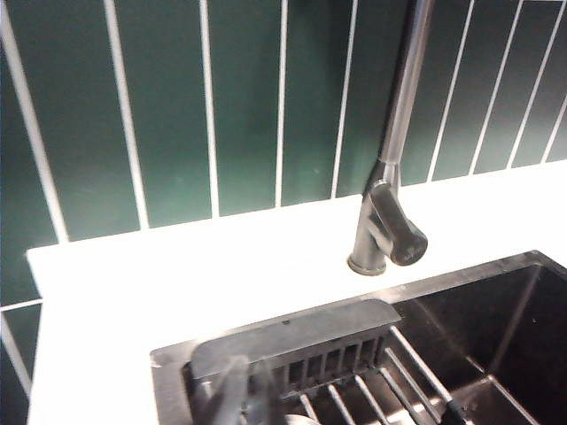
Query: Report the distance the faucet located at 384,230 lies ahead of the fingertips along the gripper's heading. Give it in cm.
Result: 28.7
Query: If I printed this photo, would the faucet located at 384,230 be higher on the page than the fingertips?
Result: yes
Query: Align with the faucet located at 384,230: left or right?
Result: right
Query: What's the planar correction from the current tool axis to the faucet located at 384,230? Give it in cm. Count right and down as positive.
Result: (10.2, 13.5)
